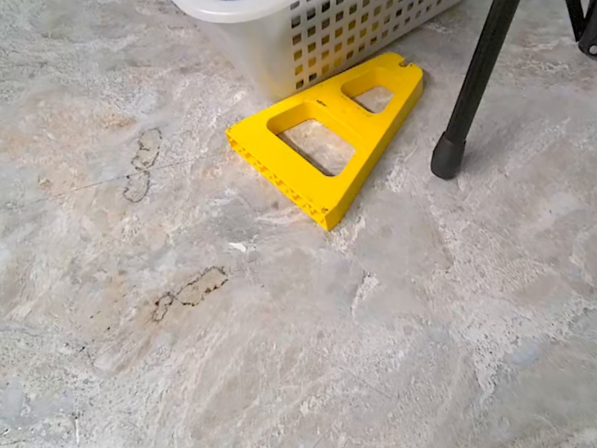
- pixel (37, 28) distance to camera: 441 mm.
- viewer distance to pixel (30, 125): 391 mm.
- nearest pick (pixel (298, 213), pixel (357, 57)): Pixel (298, 213).
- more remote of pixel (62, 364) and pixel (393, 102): Pixel (393, 102).
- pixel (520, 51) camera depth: 365 mm.
